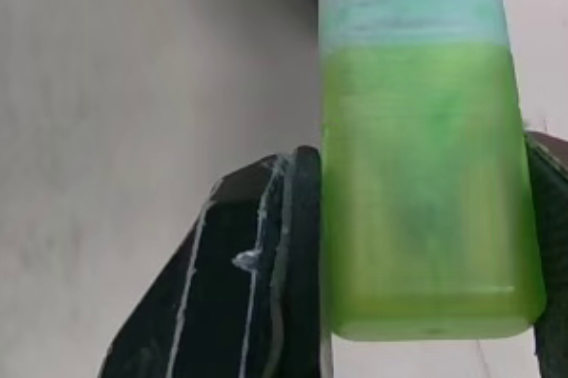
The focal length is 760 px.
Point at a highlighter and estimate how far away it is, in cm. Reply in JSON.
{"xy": [412, 10], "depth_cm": 10.0}
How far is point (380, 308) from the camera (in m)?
0.082
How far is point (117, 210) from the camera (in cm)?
19.9
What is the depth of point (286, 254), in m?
0.072
